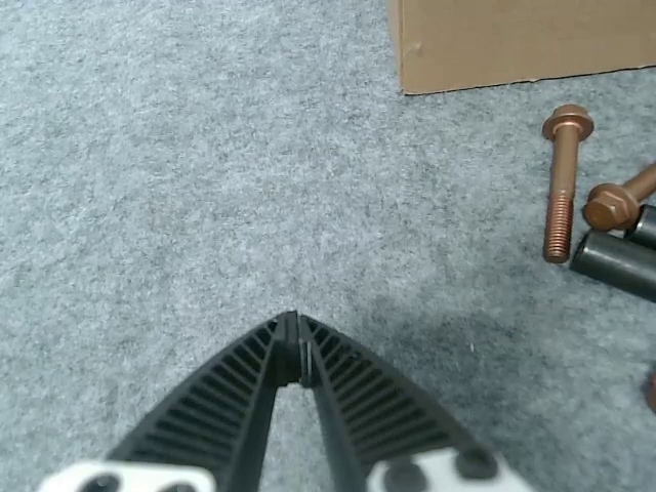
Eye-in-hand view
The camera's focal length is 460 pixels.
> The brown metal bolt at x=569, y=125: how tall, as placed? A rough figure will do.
Roughly 18 millimetres.
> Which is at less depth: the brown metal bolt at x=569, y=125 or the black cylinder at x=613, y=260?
The black cylinder.
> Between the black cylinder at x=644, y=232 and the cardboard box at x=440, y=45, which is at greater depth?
The cardboard box.
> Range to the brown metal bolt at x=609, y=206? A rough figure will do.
Roughly 183 millimetres.
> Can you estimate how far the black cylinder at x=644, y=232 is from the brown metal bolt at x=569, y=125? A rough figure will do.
Roughly 60 millimetres.
